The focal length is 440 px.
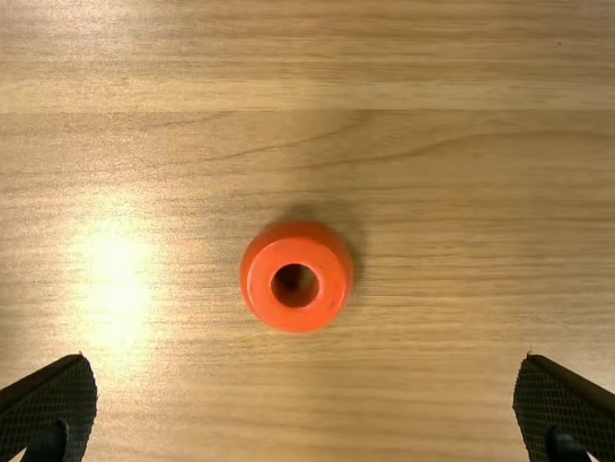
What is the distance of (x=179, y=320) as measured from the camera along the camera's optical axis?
0.187 m

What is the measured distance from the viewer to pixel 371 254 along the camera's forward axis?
0.180 m

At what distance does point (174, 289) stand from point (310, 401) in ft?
0.255

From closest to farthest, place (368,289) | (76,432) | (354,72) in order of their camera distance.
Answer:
(76,432), (354,72), (368,289)

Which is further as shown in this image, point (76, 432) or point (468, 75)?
point (468, 75)

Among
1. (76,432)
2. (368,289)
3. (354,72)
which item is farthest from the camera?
(368,289)

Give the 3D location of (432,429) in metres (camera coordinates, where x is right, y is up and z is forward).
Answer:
(0.057, -0.090, 0.200)

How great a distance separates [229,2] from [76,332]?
15.0 cm

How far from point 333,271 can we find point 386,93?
0.070 meters

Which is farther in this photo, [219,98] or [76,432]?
[219,98]

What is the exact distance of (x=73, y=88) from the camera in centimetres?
16.4

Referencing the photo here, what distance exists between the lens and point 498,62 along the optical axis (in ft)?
0.529

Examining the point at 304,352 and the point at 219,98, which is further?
the point at 304,352

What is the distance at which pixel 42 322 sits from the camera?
18.8 centimetres

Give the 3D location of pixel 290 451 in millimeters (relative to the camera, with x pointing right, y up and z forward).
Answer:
(-8, -101, 203)

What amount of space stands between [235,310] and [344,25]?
12.1 cm

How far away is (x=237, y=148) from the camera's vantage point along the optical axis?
0.169 metres

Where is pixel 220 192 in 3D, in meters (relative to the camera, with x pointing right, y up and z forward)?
(-0.034, 0.015, 0.174)

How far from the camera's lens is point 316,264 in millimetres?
160

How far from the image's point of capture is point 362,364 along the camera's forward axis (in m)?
0.192

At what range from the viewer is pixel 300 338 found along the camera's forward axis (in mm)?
189

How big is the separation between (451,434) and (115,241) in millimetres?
170

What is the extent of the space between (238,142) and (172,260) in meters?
0.056
